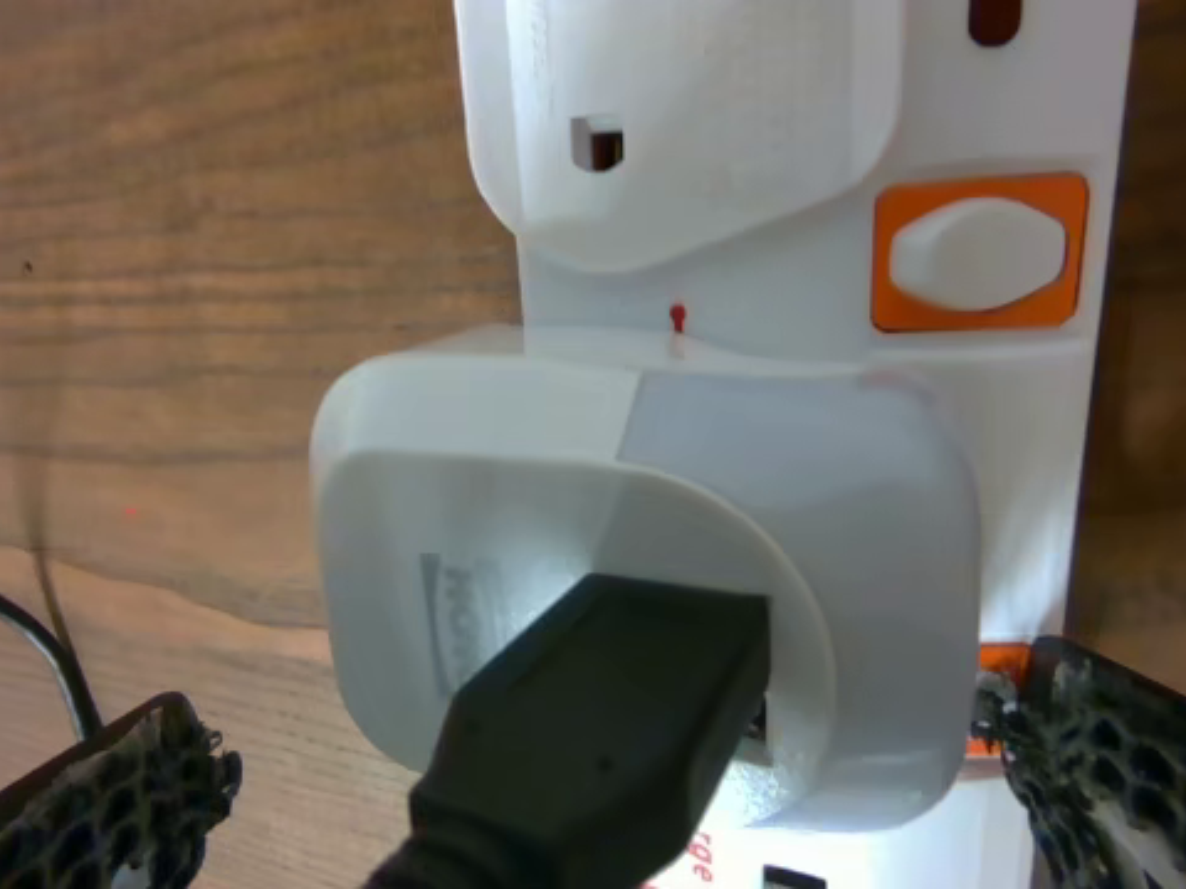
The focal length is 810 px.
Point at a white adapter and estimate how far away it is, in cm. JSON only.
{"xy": [796, 176], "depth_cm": 8.3}
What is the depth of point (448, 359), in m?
0.079
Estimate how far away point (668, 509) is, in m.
0.066
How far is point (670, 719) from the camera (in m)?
0.050
